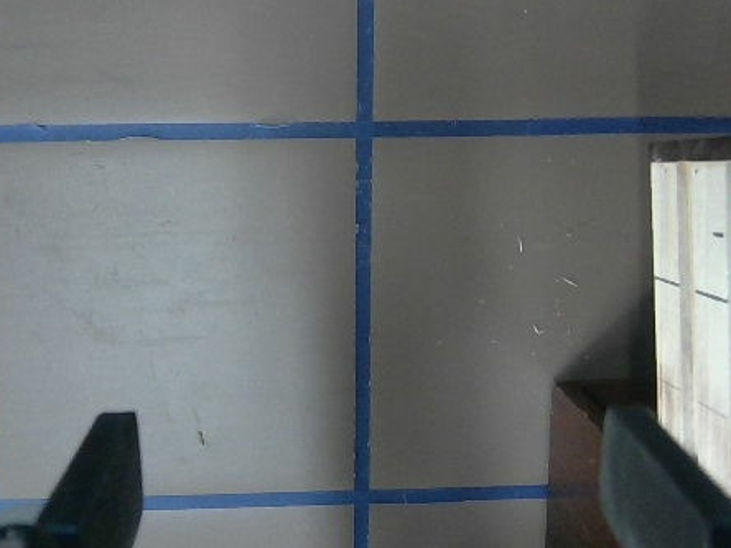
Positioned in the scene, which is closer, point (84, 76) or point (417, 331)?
point (84, 76)

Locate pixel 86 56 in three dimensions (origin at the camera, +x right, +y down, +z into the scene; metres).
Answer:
(-0.160, -0.124, 0.426)

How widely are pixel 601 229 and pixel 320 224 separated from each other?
6.78 inches

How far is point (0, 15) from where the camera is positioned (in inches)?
16.37

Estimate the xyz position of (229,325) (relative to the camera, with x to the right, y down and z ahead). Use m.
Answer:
(-0.084, 0.031, 0.472)

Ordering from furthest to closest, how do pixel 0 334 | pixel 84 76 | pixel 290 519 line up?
pixel 290 519, pixel 0 334, pixel 84 76

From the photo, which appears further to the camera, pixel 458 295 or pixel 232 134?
pixel 458 295

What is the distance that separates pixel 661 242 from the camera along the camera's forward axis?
0.398 m

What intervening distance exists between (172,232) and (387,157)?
137mm

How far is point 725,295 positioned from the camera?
336mm

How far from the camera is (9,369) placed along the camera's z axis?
0.465m

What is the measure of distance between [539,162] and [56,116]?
28.6 centimetres

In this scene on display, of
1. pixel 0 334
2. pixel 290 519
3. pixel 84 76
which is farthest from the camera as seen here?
pixel 290 519

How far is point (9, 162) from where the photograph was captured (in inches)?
17.14

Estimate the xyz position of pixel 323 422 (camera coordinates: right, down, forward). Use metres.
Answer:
(-0.027, 0.093, 0.493)

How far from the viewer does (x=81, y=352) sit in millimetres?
467

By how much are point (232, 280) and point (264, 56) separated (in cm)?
13.5

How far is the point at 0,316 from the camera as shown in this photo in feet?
1.497

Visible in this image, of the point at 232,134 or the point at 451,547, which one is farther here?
the point at 451,547

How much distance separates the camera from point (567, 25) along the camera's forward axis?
1.473 ft

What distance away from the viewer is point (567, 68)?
455mm

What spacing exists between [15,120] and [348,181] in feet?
0.646

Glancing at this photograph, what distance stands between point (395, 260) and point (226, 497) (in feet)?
0.618
